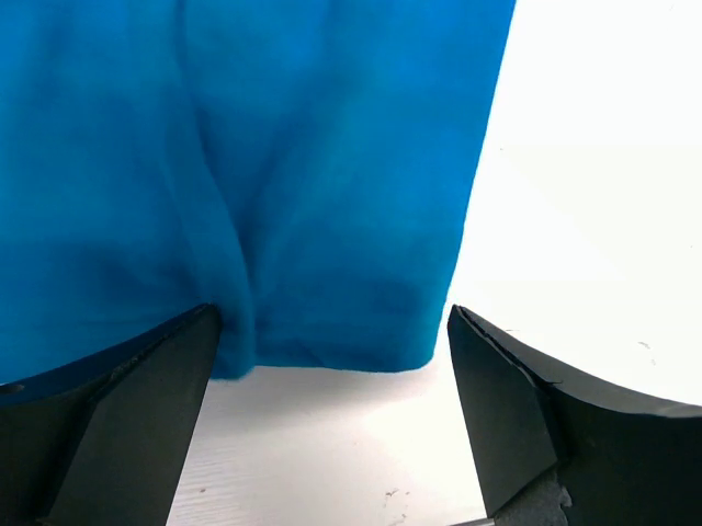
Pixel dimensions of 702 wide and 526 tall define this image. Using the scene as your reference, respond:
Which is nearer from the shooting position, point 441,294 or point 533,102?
point 533,102

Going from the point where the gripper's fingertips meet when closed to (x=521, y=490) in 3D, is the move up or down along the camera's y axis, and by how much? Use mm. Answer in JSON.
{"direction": "down", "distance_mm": 30}

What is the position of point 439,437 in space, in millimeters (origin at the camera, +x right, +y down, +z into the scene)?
(51, 98, 248)

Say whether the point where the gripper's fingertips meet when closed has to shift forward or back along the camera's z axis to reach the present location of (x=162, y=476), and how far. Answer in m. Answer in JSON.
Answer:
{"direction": "back", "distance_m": 0.042}

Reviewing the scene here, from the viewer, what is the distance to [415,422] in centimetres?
23.5

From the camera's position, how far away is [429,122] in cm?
16.2

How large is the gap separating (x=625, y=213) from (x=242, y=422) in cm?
21.7

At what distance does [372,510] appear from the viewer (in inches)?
10.12

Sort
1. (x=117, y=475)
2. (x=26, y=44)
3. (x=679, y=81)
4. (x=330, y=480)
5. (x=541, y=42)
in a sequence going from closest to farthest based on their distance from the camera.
(x=117, y=475)
(x=26, y=44)
(x=541, y=42)
(x=679, y=81)
(x=330, y=480)

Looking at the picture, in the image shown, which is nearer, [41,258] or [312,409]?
[41,258]

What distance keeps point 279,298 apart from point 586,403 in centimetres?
12.2

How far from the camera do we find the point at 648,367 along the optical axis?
28.8 centimetres

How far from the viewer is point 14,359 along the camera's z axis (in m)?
0.15

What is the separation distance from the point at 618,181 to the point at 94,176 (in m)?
0.22

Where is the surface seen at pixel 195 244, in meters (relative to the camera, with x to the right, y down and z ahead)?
(-0.054, -0.009, 0.149)

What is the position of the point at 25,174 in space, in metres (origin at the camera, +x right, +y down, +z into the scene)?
(-0.098, -0.029, 0.128)

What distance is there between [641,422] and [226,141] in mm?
132

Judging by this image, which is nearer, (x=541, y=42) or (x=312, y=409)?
(x=541, y=42)

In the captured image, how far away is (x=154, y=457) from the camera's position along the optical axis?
0.10m

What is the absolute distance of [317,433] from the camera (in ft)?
0.71

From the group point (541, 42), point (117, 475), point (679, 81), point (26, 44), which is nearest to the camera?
point (117, 475)

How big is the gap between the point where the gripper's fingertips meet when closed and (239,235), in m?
0.04

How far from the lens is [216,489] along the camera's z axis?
0.690 feet

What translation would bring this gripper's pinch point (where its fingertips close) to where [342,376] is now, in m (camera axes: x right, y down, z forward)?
(0.002, 0.034, 0.056)

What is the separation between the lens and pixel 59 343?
14.9 cm

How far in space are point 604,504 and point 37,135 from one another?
162 mm

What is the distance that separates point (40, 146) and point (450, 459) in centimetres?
25.4
